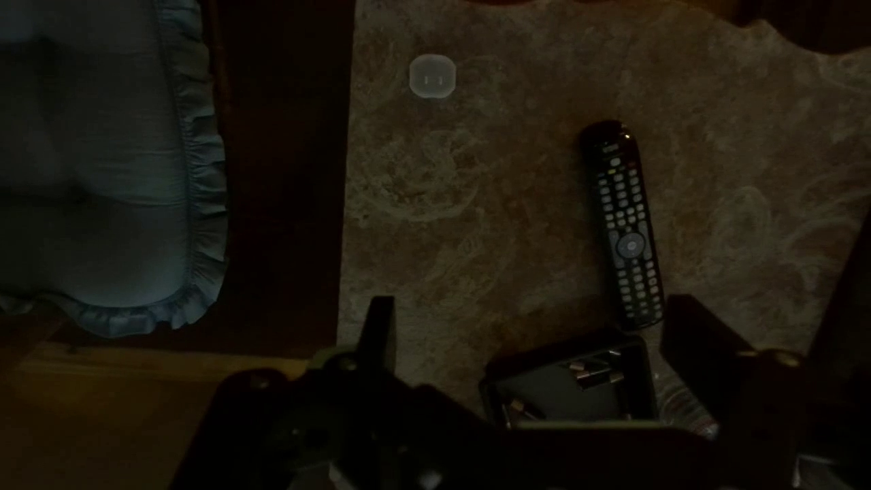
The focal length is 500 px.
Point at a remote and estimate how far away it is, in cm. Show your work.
Position in the image: (626, 225)
Endpoints: (603, 122), (647, 327)
Size in pixels = √((647 - 603)² + (327 - 122)²) = 210 px
True size ≈ 20.1 cm
Depth = focal length × true size / size in pixels = 500 × 20.1 / 210 = 47.9 cm
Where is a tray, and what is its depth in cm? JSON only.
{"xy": [642, 367], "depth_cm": 50.0}
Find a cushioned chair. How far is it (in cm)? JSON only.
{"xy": [109, 171], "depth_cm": 57.3}
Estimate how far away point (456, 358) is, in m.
0.541
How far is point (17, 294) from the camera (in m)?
0.619
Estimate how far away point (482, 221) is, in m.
0.488
